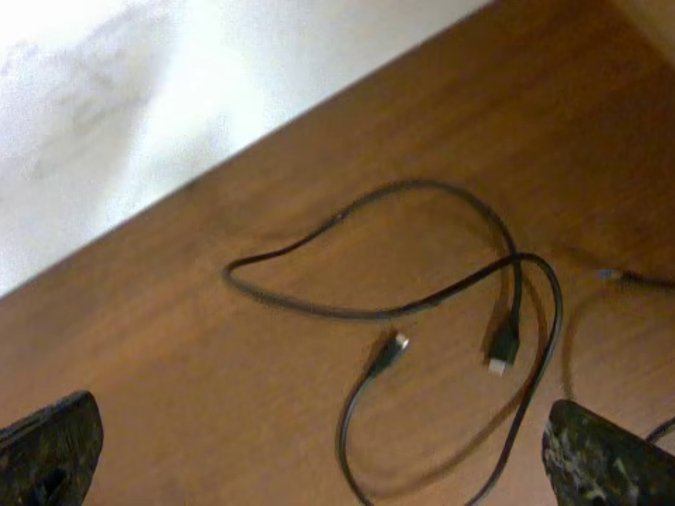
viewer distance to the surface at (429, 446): 370 millimetres.
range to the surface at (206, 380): 419 millimetres.
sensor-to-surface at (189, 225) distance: 462 millimetres.
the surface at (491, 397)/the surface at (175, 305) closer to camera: The surface at (491, 397).
